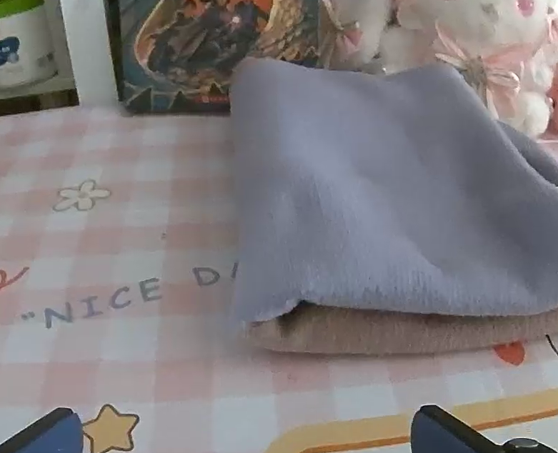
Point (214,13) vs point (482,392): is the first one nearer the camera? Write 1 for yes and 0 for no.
0

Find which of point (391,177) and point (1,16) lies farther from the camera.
point (1,16)

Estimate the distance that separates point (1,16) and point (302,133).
375 millimeters

